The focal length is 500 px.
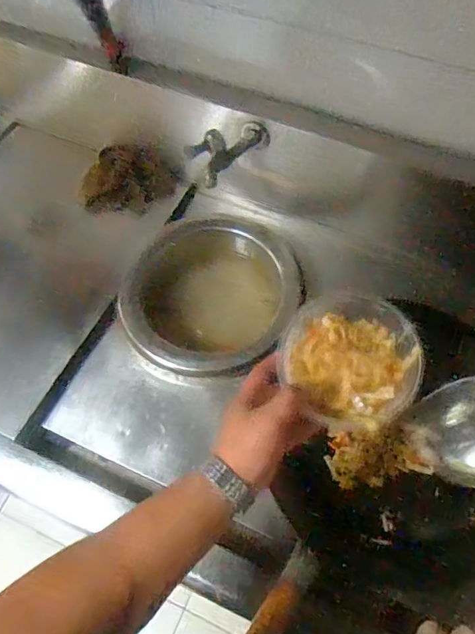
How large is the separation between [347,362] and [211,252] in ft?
1.67

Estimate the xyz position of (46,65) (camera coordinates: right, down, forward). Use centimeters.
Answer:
(-42.4, -55.8, 113.7)

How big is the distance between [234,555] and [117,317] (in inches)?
15.61

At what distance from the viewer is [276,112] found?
2.998 feet

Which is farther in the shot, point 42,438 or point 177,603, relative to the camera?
point 177,603

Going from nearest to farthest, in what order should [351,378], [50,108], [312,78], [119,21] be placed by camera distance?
[351,378]
[119,21]
[312,78]
[50,108]

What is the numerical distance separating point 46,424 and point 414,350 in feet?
1.81

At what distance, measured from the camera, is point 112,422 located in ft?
2.54

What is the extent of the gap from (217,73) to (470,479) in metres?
0.73

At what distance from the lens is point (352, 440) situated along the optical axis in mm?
711

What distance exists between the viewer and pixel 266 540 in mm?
655

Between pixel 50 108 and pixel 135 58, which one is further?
pixel 50 108

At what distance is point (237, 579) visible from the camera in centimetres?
64.0

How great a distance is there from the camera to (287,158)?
943mm

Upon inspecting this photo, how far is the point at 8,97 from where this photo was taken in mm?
1108

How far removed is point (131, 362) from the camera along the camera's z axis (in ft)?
2.60

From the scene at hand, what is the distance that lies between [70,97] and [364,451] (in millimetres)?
1034

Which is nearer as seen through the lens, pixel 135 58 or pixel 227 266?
pixel 135 58

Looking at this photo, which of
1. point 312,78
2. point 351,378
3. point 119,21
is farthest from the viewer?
point 312,78

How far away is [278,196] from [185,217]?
7.49 inches

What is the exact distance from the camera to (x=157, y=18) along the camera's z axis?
766 mm

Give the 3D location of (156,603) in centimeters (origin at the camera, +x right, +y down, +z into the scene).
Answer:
(-6.6, 23.4, 40.8)

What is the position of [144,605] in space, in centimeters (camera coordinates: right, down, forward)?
(-7.3, 22.7, 39.4)
